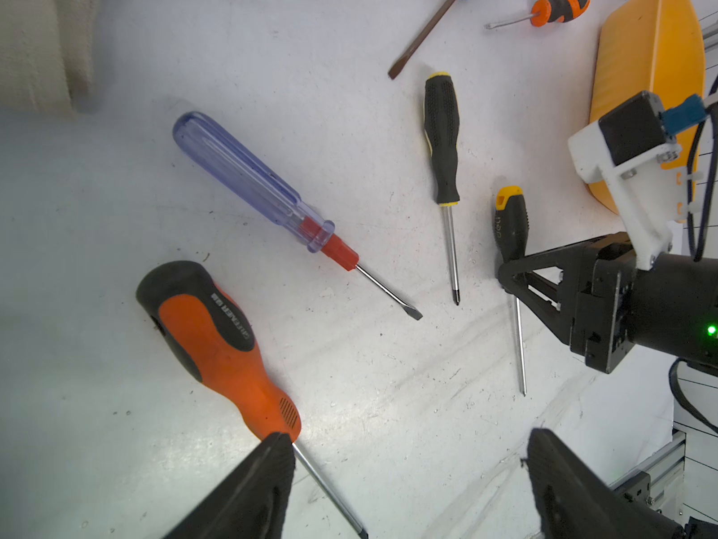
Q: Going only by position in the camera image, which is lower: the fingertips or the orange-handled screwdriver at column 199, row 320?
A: In the camera image, the fingertips appear lower than the orange-handled screwdriver at column 199, row 320.
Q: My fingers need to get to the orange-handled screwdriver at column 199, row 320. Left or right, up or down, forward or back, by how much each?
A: To get to the orange-handled screwdriver at column 199, row 320: 83 millimeters left, 14 millimeters up and 41 millimeters forward.
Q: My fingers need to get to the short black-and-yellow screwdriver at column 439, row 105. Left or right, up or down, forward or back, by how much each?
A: To get to the short black-and-yellow screwdriver at column 439, row 105: 27 millimeters right, 88 millimeters up and 166 millimeters forward.
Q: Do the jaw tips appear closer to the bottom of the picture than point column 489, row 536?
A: No.
